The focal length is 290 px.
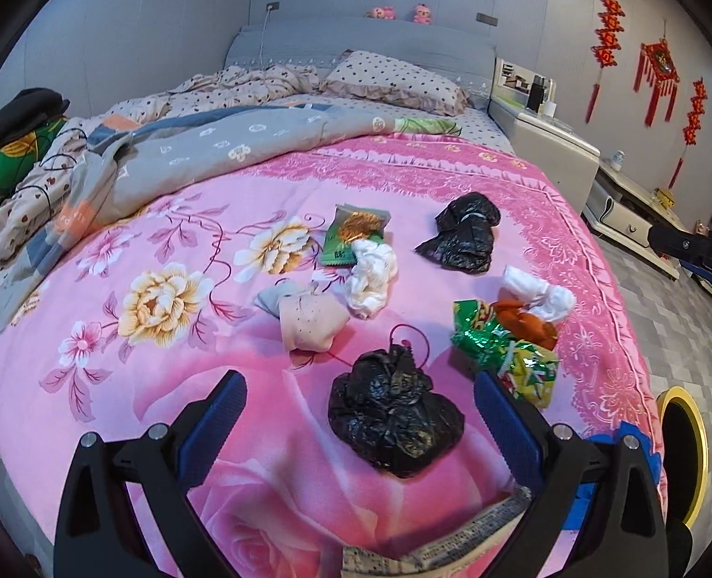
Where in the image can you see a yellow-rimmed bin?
(684, 453)

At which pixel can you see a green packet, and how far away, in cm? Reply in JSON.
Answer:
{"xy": [355, 237], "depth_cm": 28.5}

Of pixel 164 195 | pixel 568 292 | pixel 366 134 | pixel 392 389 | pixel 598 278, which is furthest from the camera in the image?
pixel 366 134

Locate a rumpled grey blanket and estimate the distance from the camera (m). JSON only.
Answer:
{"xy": [211, 146], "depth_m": 0.484}

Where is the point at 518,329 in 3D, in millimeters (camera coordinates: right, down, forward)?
(132, 33, 204)

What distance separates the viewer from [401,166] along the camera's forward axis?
19.51 inches

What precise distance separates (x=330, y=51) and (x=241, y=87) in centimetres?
74.9

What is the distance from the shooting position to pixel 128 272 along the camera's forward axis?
0.832 ft

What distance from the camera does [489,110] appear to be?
1384 mm

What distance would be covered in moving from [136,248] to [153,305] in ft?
0.38

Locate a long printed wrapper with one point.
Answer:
[434,550]

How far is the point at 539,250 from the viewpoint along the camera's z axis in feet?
1.05

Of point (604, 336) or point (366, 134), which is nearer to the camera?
point (604, 336)

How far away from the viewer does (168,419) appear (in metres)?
0.15

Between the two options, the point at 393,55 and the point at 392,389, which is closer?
the point at 392,389

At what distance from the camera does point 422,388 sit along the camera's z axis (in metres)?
0.15

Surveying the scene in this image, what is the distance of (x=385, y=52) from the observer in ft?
4.47

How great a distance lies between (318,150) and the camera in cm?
54.7

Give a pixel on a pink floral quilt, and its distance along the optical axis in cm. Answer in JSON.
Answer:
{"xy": [174, 397], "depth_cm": 16.7}

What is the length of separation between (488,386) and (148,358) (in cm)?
24.4

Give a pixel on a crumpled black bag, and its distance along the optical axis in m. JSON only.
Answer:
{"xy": [392, 421], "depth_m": 0.135}

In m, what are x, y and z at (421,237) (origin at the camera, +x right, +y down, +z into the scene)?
(0.079, -0.063, 0.335)

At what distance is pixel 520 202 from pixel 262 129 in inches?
22.34
